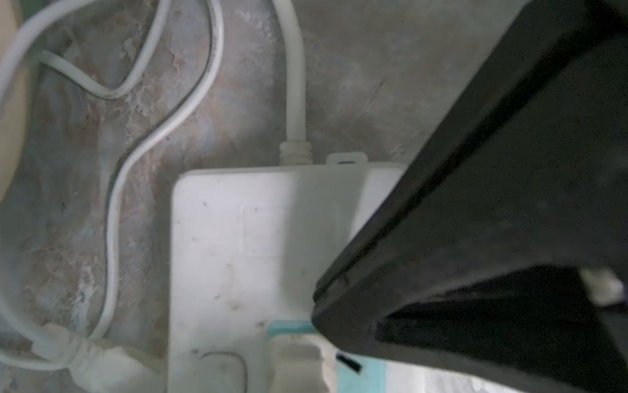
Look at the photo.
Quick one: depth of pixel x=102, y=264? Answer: 6 inches
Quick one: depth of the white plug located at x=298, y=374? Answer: 4 inches
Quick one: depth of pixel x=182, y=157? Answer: 6 inches
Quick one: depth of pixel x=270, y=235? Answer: 4 inches
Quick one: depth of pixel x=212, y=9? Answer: 6 inches
